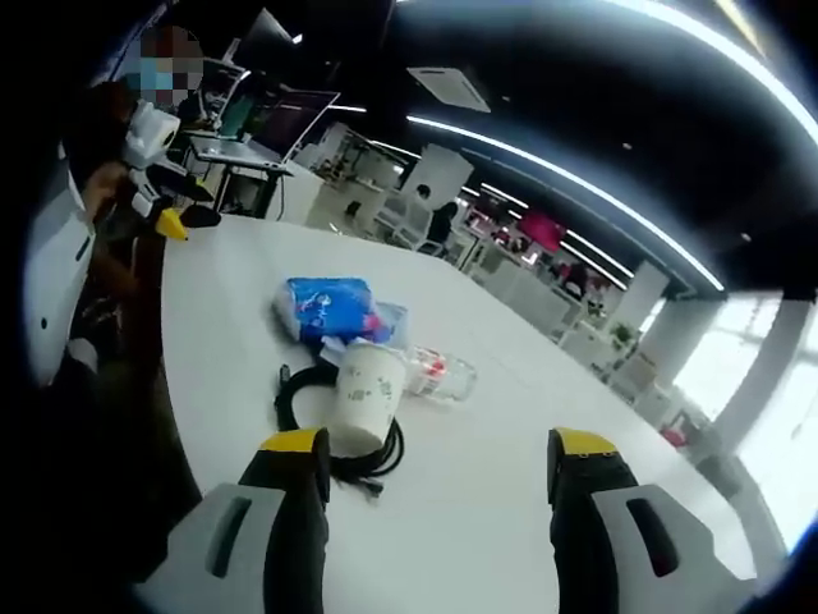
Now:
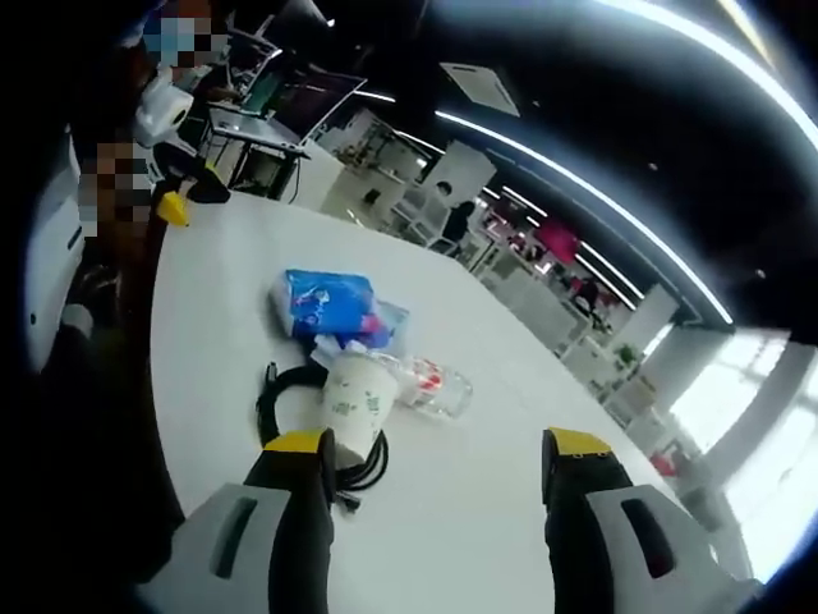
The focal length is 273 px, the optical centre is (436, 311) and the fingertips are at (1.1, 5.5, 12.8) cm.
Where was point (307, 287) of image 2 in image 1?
[309, 293]
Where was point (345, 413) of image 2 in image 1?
[361, 399]
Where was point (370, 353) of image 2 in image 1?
[376, 344]
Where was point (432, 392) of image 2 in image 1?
[438, 378]
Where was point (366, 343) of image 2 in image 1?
[370, 339]
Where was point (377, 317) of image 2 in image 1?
[377, 316]
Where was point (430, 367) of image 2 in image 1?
[433, 356]
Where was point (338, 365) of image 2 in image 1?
[347, 358]
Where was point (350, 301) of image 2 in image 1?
[350, 302]
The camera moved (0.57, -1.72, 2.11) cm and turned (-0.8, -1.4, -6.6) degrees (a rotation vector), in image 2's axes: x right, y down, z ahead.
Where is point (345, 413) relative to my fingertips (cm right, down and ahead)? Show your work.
In image 1: (361, 399)
Lens distortion: too large to triangulate
Depth ~ 19.6 cm
Right of the camera ~ -7.2 cm
Down from the camera ~ 8.1 cm
Offset = (right, down, depth) - fingertips = (-7.2, 8.1, 19.6) - (1.1, 5.5, 12.8) = (-8.3, 2.6, 6.8) cm
Would the fingertips close on that exact spot? no
